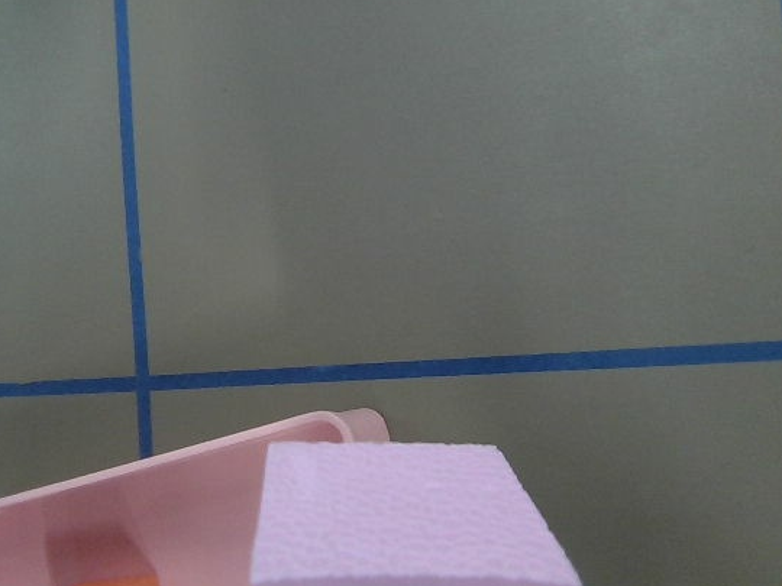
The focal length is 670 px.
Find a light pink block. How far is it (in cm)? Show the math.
Pixel: (384, 536)
Edges: (257, 536), (552, 536)
Size in pixels = 552 - 257 = 295 px
Real size: about 4.6 cm
Depth = focal length * real size / size in pixels = 670 * 4.6 / 295 = 10.4 cm
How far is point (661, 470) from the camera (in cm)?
35.0
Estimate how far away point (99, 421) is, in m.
0.447
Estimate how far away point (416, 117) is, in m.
0.398
